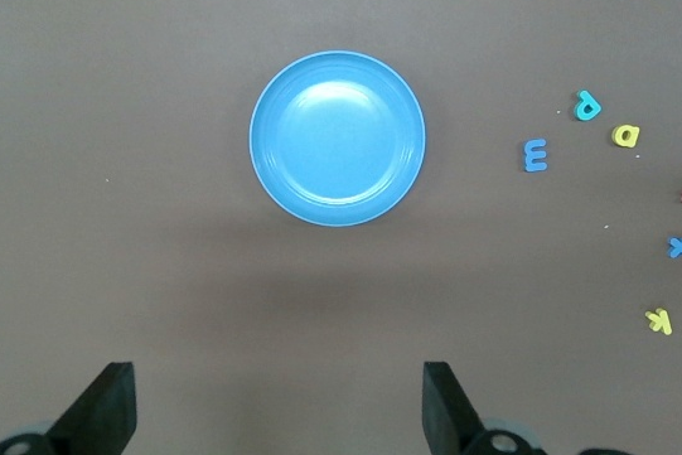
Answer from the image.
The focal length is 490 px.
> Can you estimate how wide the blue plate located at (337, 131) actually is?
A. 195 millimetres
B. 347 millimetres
A
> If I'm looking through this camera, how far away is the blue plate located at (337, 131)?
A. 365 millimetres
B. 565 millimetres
B
